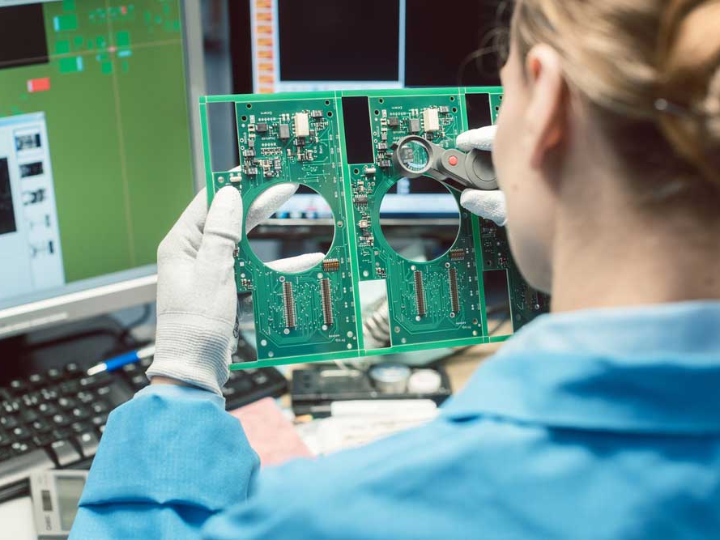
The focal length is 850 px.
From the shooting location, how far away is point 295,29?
1.14m

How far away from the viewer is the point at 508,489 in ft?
1.63

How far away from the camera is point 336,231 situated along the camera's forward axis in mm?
892

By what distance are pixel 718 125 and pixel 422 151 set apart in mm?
463

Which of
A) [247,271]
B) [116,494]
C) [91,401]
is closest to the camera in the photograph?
[116,494]

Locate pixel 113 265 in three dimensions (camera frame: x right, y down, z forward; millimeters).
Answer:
(-336, -7, 1160)

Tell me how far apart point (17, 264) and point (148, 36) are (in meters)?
0.33

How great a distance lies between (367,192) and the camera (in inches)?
35.4

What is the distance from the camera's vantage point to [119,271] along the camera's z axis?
1.17 m

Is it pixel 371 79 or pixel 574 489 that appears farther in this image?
pixel 371 79

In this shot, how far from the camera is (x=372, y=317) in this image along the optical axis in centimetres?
94

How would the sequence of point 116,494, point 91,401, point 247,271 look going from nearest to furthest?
point 116,494 → point 247,271 → point 91,401

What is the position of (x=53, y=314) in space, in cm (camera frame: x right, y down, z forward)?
(-40, 6, 112)

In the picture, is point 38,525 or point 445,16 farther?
point 445,16

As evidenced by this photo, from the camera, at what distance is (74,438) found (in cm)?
99

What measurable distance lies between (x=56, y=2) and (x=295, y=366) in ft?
1.87

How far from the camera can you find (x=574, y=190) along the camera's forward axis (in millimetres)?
545

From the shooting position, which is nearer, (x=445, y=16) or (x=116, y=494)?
(x=116, y=494)

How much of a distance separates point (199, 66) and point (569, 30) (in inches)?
28.0

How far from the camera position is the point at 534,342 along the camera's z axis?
22.0 inches

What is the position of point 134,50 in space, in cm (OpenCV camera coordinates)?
(-29, -28, 108)

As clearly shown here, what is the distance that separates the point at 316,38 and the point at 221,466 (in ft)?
2.07

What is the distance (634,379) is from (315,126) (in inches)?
19.4
